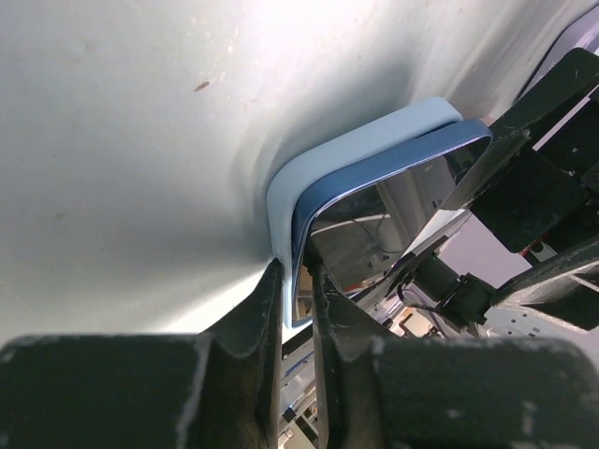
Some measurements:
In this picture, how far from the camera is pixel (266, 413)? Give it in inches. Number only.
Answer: 2.5
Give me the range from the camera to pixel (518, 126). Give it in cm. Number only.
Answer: 18.3
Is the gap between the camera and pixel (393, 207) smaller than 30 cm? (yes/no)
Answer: Yes.
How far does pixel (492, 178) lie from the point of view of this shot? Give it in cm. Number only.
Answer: 21.2
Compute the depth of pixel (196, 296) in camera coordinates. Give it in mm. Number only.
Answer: 125
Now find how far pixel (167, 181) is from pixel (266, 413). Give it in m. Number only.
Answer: 0.050
